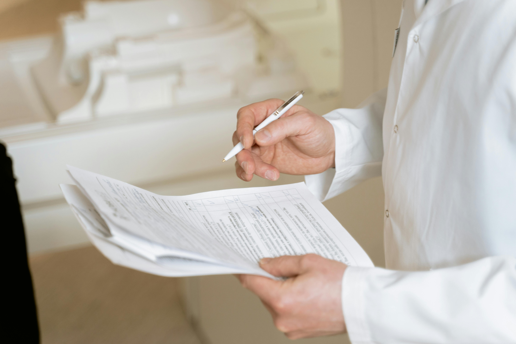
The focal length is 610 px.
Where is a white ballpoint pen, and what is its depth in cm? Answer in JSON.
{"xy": [266, 121], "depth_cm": 68.5}
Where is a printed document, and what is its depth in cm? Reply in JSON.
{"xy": [205, 228], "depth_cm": 57.9}
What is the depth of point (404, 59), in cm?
64.2
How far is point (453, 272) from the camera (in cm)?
52.4
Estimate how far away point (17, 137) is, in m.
1.003
